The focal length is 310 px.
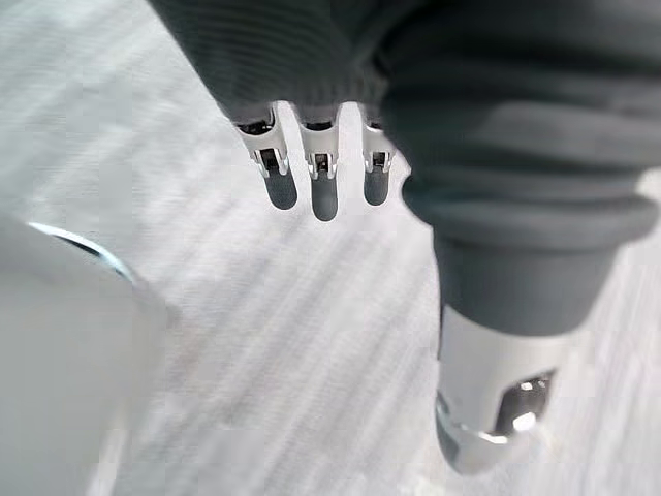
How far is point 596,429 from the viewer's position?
102.3cm

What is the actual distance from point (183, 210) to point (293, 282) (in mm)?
214

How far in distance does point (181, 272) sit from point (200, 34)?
1.558 feet

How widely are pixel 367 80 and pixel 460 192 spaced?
32mm

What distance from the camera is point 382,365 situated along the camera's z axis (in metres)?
0.626

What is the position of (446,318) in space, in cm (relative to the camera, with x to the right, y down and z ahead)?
(2.6, 1.5, 7.5)

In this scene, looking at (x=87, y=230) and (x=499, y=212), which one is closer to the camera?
(x=499, y=212)

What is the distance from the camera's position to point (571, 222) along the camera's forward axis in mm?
53

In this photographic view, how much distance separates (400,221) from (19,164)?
0.622 meters

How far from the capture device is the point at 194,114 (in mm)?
507

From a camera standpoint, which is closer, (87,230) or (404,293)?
(87,230)

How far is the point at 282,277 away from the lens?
550 mm

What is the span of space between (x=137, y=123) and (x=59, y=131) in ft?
0.320

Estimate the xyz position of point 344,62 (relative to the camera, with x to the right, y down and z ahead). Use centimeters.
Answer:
(0.1, -4.0, 6.5)

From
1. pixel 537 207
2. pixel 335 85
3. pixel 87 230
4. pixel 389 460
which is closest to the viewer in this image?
pixel 537 207

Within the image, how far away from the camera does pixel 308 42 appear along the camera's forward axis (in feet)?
0.204

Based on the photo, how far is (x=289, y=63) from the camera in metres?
0.070

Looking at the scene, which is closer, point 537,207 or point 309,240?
point 537,207

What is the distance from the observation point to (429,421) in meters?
0.669

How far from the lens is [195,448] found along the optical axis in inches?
18.28

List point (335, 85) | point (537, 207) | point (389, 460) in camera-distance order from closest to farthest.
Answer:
point (537, 207) < point (335, 85) < point (389, 460)

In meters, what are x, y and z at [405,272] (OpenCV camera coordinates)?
(0.143, 0.034, 0.677)

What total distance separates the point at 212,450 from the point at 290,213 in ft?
1.316
